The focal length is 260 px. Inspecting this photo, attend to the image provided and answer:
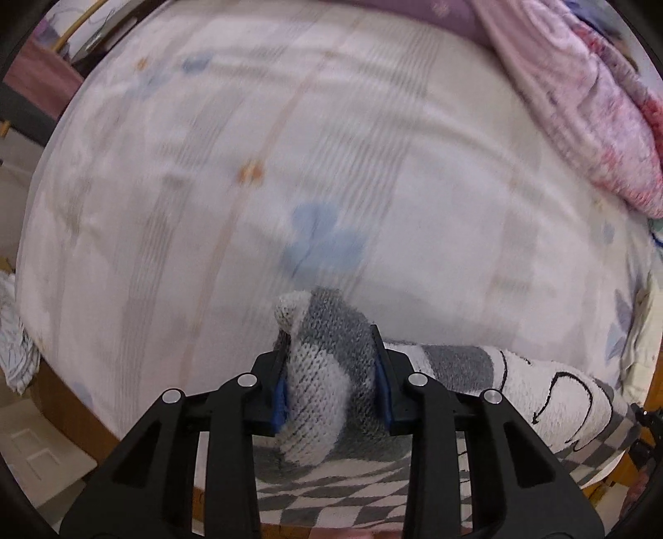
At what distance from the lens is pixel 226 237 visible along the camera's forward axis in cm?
26.3

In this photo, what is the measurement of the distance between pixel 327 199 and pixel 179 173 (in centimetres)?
18.9

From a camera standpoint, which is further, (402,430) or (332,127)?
(332,127)

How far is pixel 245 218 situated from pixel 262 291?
0.265 feet

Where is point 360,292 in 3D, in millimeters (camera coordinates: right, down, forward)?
(27, 25, 251)

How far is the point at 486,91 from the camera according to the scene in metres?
0.292

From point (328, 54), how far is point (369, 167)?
210mm

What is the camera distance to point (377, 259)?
9.98 inches

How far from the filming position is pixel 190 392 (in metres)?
0.247

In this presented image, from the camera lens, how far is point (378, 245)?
256 mm

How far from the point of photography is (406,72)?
11.31 inches

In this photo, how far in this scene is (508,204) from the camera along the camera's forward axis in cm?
26.2

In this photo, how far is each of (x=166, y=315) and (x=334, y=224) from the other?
223 mm

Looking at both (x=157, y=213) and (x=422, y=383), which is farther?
(x=157, y=213)

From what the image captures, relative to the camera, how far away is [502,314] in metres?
0.238

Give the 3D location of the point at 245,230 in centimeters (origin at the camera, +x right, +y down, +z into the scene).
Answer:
(-9.4, -4.0, 26.4)

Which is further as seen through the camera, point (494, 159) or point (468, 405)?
point (494, 159)
